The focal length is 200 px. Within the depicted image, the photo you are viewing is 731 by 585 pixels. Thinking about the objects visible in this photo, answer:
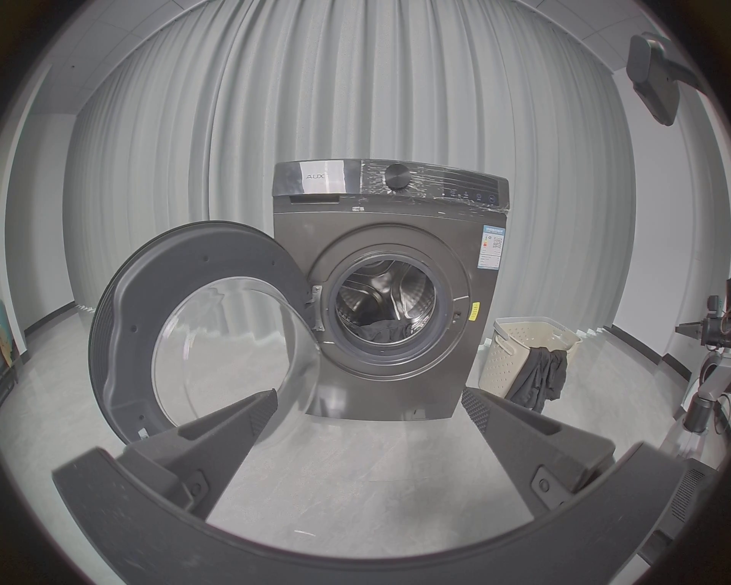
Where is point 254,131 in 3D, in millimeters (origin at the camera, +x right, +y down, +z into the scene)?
(-576, -836, 773)

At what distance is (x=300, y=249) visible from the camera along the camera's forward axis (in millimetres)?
477

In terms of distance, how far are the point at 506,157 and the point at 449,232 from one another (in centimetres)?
90.2

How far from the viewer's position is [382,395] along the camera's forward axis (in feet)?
2.037

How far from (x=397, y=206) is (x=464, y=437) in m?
0.821

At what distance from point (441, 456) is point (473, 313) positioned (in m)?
0.509

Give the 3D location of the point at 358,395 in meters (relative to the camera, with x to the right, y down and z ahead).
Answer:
(-0.023, 0.353, 0.625)

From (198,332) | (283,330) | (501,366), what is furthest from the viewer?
(501,366)

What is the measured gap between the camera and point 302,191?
1.379 feet

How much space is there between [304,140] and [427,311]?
982 millimetres

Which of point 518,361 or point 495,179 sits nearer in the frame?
point 495,179

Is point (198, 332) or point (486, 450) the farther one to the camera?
point (486, 450)

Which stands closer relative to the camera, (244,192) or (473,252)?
(473,252)

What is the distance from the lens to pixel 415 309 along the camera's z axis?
773 millimetres

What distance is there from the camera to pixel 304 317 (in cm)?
46.3

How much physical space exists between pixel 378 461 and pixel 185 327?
66.9 cm

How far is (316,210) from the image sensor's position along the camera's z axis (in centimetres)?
44.4

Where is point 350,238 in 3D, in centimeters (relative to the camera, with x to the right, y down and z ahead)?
(-3.4, -12.9, 47.3)

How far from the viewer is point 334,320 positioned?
543 mm

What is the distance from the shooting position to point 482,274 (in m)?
0.480

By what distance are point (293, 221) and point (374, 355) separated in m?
0.439

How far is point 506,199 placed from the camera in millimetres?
407

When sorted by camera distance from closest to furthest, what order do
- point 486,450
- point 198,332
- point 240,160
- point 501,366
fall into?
point 198,332 < point 486,450 < point 501,366 < point 240,160
